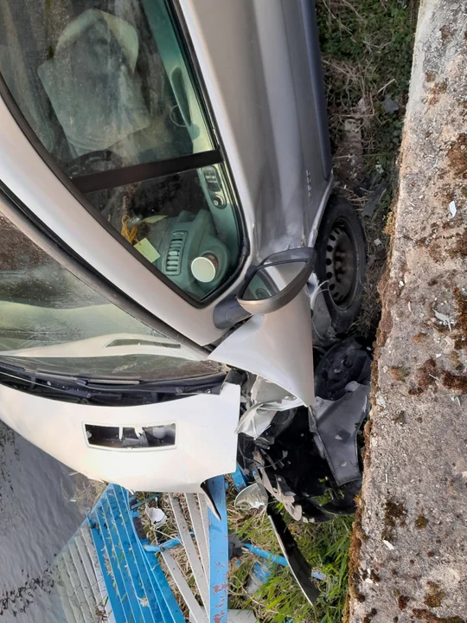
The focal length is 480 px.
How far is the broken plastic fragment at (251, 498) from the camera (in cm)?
271.1
